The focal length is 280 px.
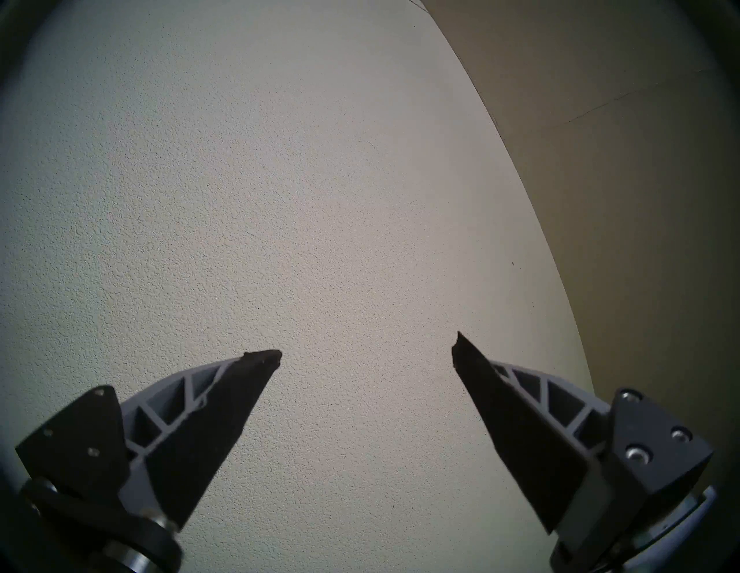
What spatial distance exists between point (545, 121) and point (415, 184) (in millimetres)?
1234

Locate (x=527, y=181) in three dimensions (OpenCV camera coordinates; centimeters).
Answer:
(92.7, -57.3, 152.2)

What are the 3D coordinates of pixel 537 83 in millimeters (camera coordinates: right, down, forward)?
(908, -1049, 1282)

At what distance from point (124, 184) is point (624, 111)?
1923mm

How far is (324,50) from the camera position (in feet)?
1.901

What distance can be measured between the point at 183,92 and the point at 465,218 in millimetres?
748

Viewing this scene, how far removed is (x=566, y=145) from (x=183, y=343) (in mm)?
1826

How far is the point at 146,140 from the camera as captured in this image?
0.950 ft

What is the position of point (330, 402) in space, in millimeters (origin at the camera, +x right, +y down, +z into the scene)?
(-49, 165, 373)

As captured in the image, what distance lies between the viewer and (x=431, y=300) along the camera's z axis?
23.62 inches

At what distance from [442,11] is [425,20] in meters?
0.219

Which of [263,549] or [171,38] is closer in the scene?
[263,549]

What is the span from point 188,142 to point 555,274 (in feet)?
5.985

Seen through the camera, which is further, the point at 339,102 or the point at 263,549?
the point at 339,102

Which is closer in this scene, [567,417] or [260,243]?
[567,417]

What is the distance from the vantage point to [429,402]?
0.511 metres

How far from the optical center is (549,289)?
1345 mm

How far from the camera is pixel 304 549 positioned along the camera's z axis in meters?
0.288

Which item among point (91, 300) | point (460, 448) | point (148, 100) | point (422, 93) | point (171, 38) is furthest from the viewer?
point (422, 93)

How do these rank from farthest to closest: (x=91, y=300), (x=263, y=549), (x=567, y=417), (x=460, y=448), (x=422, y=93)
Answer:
1. (x=422, y=93)
2. (x=460, y=448)
3. (x=263, y=549)
4. (x=91, y=300)
5. (x=567, y=417)

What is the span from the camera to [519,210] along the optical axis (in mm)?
1319

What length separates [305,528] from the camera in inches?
11.74

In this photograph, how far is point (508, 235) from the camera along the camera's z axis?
1.085 m
